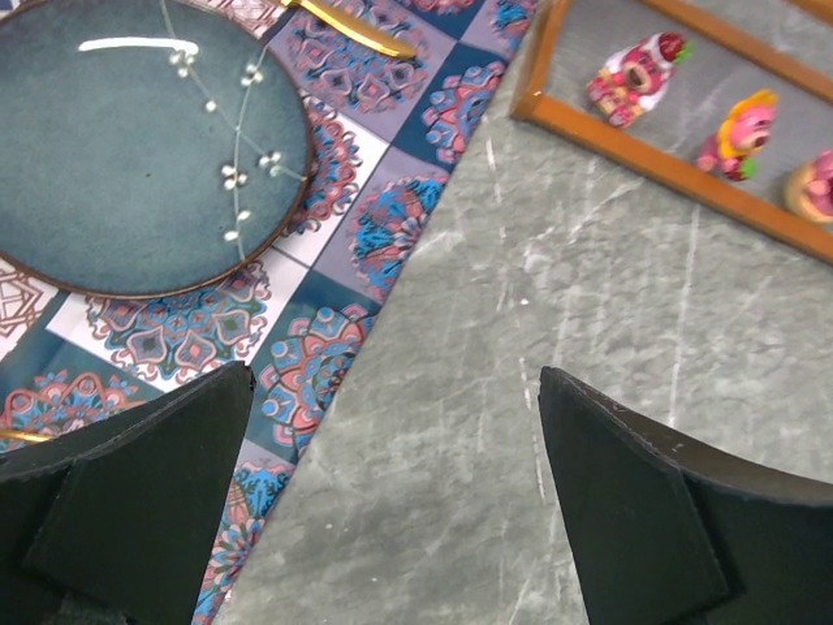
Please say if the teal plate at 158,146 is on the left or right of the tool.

left

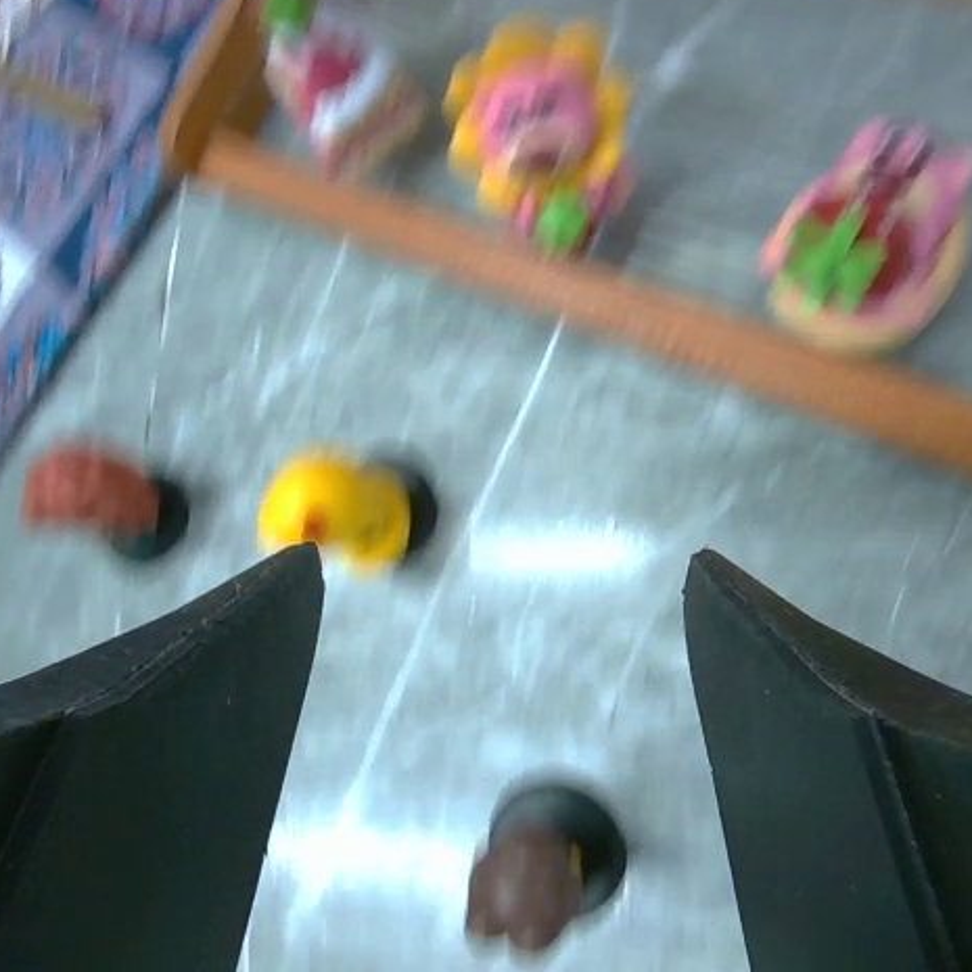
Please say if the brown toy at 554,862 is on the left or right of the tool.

right

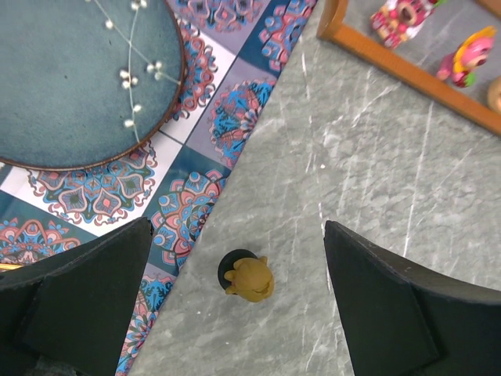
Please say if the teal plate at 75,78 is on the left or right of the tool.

left

